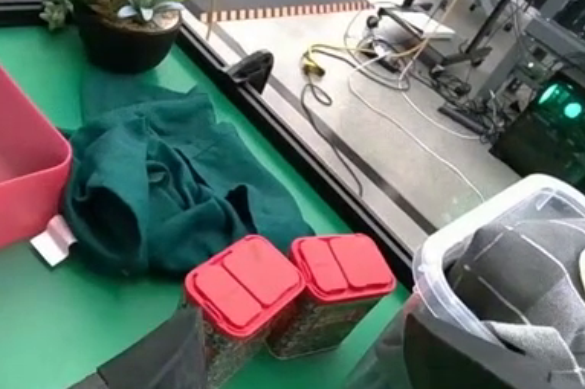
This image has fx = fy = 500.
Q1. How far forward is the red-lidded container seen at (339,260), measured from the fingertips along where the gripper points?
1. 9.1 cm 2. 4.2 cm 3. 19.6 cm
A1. 3.

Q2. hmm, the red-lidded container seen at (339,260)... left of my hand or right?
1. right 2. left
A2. 1.

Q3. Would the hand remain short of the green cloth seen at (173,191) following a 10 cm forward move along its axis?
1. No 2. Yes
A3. 2.

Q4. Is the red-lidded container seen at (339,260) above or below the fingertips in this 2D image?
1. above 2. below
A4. 1.

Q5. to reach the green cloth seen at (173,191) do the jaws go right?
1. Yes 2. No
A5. 2.

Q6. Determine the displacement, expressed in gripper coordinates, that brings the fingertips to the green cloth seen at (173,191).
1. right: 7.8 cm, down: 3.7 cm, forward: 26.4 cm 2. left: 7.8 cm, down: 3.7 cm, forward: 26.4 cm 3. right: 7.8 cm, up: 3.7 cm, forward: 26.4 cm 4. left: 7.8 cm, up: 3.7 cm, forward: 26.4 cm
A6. 2.

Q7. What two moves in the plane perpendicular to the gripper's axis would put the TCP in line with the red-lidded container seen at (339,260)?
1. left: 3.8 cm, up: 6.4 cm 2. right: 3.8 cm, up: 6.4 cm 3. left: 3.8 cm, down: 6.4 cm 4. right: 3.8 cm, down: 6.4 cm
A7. 4.

